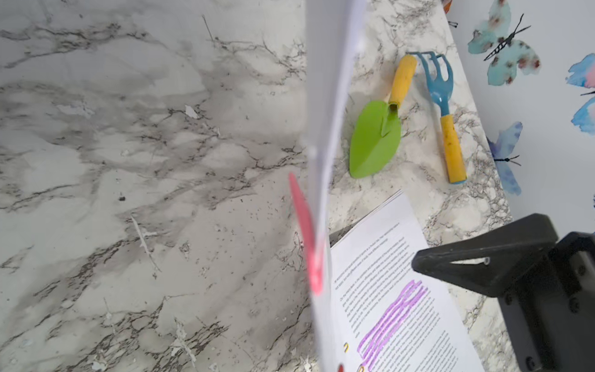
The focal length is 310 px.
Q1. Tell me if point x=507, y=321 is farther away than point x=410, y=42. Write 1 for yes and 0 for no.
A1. 0

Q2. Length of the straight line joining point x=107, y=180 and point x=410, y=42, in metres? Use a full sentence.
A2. A string stretched from point x=107, y=180 to point x=410, y=42 would measure 0.467 m.

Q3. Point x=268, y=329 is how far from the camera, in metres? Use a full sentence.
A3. The camera's distance to point x=268, y=329 comes out to 0.282 m.

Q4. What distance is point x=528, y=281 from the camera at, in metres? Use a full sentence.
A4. From the viewpoint of this photo, point x=528, y=281 is 0.167 m away.

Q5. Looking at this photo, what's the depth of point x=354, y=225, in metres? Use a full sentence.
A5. The z-distance from the camera to point x=354, y=225 is 0.361 m.

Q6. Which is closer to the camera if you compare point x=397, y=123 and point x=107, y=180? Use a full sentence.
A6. The nearer to the camera, of point x=397, y=123 and point x=107, y=180, is point x=107, y=180.

